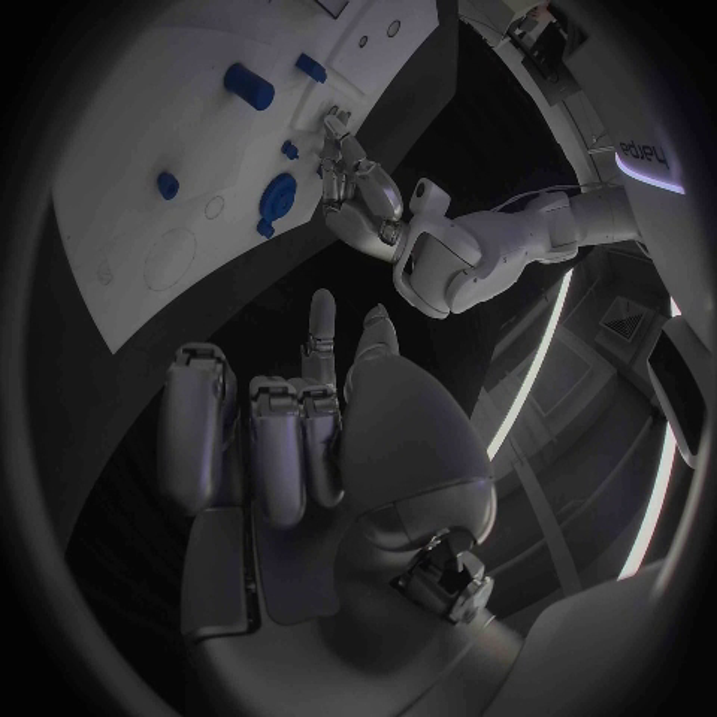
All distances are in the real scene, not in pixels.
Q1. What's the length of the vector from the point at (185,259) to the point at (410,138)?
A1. Approx. 0.680 m

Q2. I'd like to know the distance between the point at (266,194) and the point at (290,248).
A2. Approx. 0.217 m

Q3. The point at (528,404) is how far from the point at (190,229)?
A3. Approx. 2.534 m

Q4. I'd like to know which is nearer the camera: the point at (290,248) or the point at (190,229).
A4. The point at (190,229)

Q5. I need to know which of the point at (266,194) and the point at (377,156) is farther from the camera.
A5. The point at (377,156)

